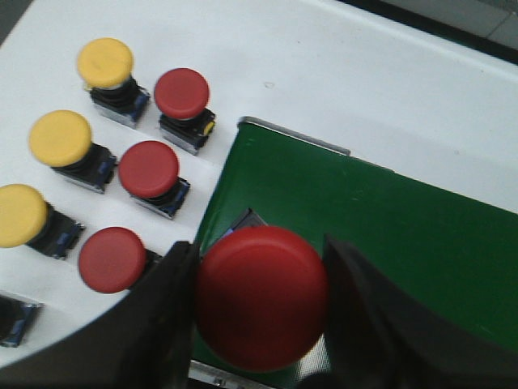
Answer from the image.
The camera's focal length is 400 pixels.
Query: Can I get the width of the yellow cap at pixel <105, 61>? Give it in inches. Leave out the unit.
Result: 1.4
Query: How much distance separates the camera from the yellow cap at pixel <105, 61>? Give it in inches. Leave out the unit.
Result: 10.7
